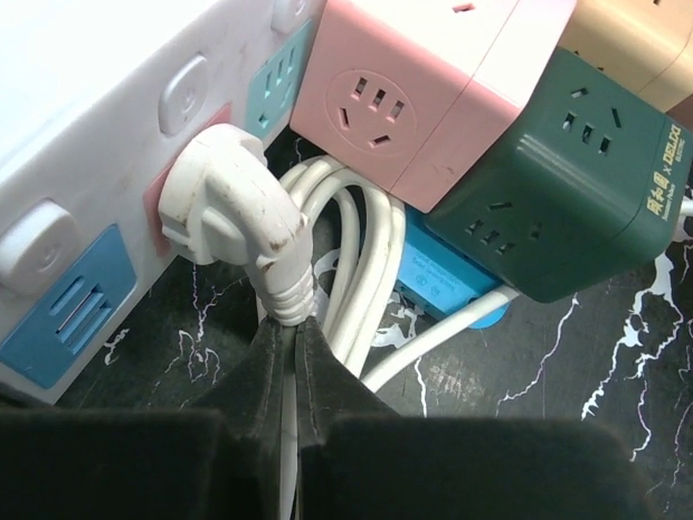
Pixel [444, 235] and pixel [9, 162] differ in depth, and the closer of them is pixel [9, 162].
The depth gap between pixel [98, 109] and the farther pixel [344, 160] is 9.9 cm.
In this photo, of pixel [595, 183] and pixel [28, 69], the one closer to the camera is pixel [28, 69].
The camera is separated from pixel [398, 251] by 17.5 cm.
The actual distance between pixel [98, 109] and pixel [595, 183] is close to 13.0 cm.
